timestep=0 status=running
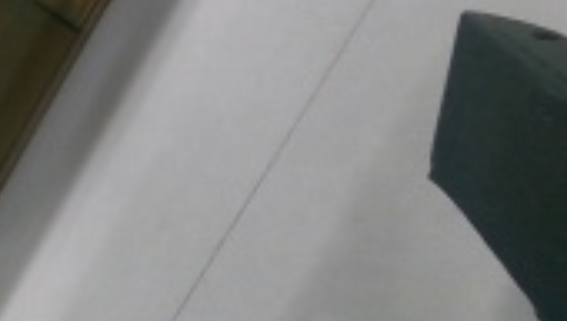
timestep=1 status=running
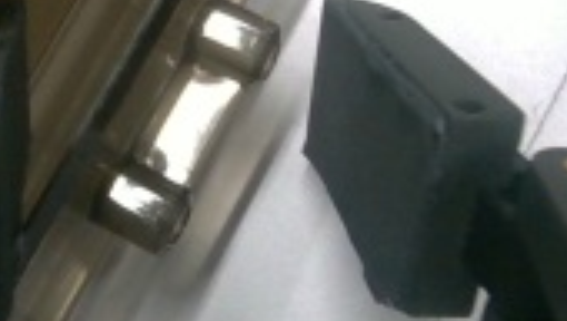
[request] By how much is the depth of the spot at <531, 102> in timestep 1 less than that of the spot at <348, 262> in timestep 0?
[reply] 0.027 m
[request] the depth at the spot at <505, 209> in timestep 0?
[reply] 0.096 m
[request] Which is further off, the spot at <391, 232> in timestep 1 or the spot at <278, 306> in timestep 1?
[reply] the spot at <278, 306> in timestep 1
